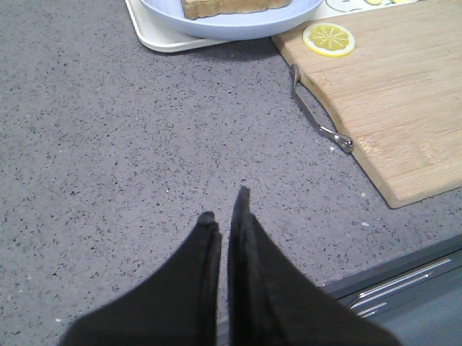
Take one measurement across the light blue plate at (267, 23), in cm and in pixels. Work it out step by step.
Physical size ≈ 15.4 cm
Edges: (159, 20), (306, 20)
Size in pixels = 306 − 159 = 147 px
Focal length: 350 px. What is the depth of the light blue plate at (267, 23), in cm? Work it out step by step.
Depth = focal length × physical size ÷ size in pixels = 350 × 15.4 ÷ 147 = 36.7 cm
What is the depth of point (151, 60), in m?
0.39
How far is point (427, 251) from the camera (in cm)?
28.0
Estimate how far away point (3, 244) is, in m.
0.26
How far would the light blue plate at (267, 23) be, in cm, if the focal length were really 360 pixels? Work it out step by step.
Depth = focal length × physical size ÷ size in pixels = 360 × 15.4 ÷ 147 = 37.7 cm
